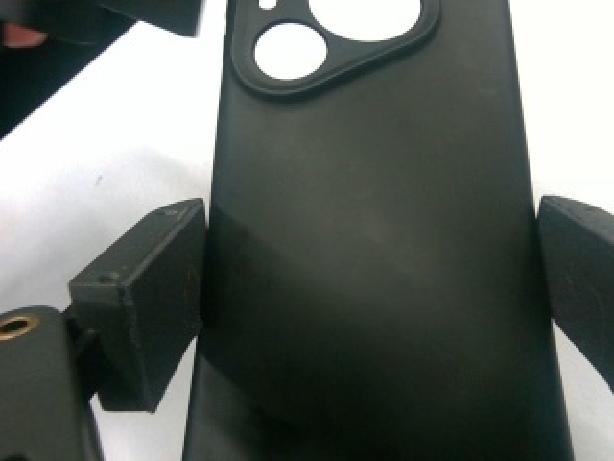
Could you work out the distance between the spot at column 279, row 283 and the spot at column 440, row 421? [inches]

1.6 in

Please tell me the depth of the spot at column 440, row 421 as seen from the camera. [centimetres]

7.6 cm

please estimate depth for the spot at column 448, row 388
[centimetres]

7.7 cm

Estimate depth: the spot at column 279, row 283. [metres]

0.084 m

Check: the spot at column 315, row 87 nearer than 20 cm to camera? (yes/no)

Yes

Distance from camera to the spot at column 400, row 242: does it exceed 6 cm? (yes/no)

Yes

